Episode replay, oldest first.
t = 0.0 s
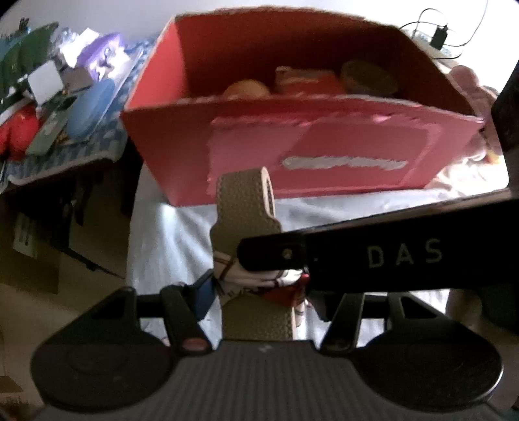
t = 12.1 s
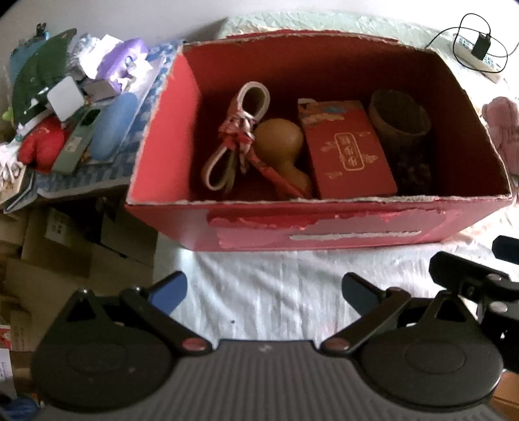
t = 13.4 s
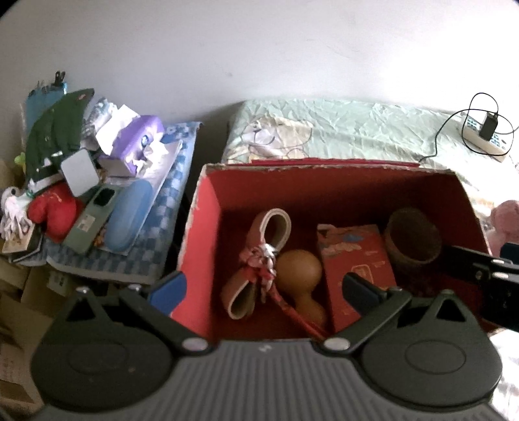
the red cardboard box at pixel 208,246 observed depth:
0.257 meters
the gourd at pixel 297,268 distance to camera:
0.257 meters
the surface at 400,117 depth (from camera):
0.517 meters
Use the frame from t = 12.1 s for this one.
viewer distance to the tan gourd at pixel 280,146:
0.242 meters
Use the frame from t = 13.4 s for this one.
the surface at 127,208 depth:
0.377 meters
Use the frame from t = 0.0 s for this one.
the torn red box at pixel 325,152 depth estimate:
0.181 meters
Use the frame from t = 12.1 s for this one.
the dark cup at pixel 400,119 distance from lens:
0.264 meters
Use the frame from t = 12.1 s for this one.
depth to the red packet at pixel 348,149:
0.237 meters
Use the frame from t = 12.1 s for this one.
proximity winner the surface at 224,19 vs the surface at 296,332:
the surface at 296,332
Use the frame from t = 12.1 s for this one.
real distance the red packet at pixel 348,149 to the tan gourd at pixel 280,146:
0.072 meters
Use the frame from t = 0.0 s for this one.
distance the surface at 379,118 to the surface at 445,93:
0.139 meters
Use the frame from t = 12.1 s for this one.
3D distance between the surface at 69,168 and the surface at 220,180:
0.331 meters
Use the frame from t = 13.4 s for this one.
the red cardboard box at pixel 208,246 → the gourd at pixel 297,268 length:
0.100 meters
